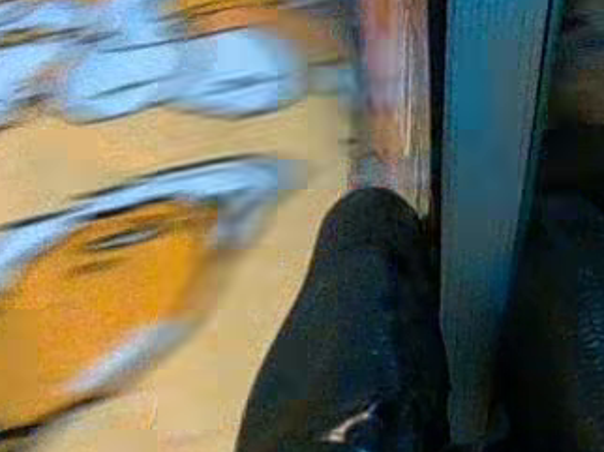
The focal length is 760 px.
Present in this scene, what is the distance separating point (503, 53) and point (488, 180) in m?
0.012

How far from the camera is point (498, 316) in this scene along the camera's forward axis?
78mm

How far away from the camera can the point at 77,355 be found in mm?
340

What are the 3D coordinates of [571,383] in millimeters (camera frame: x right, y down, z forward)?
(22, 13, 62)

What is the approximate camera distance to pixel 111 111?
0.519 meters

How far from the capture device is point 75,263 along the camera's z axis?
0.385 meters

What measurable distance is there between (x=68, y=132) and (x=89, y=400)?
238mm

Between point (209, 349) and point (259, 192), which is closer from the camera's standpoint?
point (209, 349)

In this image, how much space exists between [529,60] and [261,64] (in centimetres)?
48.5

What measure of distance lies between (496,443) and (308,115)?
0.409 meters

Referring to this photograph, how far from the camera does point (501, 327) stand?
0.078 metres

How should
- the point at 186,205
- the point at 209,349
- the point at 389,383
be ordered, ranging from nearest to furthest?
1. the point at 389,383
2. the point at 209,349
3. the point at 186,205

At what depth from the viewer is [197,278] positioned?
35.8 cm

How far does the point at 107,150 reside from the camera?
47.4cm

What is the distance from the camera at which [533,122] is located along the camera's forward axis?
0.068 metres

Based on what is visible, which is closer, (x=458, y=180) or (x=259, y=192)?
(x=458, y=180)

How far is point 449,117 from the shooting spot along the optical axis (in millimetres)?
67

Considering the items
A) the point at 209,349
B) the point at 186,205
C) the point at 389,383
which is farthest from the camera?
the point at 186,205

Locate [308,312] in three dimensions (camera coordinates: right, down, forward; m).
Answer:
(0.001, 0.008, 0.072)

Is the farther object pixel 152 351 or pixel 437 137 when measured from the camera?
pixel 152 351

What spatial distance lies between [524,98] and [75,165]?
431 millimetres

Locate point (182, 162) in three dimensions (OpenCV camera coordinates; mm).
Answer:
(-67, -37, 441)

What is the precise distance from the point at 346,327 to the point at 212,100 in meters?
0.447
